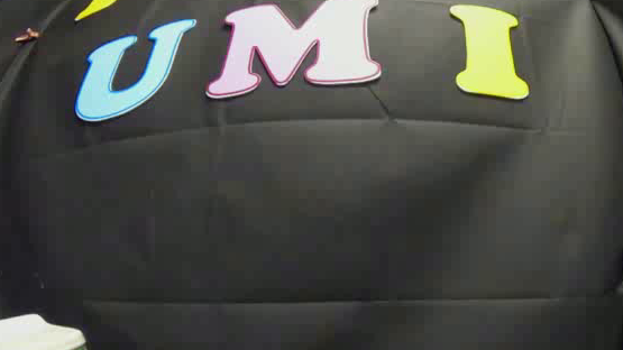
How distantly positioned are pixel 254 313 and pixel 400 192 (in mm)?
362

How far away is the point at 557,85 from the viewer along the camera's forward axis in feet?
2.218

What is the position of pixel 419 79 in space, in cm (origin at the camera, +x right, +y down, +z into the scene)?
(20.0, -23.3, 71.2)

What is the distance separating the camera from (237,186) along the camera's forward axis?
2.264 ft

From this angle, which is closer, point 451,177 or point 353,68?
point 451,177

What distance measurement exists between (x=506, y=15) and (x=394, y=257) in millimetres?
723

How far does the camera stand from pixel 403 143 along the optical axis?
2.215 feet

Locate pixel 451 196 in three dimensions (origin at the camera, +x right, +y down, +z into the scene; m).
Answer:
(0.251, 0.040, 0.634)

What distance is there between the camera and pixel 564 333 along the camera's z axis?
0.525 metres

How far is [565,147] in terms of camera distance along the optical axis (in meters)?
0.634

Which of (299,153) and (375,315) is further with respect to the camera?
(299,153)

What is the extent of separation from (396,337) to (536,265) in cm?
31.0

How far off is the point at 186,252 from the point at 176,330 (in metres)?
0.170

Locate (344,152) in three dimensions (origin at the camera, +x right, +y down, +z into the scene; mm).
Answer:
(58, -49, 683)

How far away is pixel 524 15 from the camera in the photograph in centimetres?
74.2

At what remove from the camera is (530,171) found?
62.9 cm

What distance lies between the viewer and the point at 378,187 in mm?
655

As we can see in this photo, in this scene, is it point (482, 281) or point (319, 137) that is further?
point (319, 137)

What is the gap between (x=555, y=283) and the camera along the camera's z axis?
558mm

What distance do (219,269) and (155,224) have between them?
6.90 inches

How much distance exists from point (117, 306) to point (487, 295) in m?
0.742
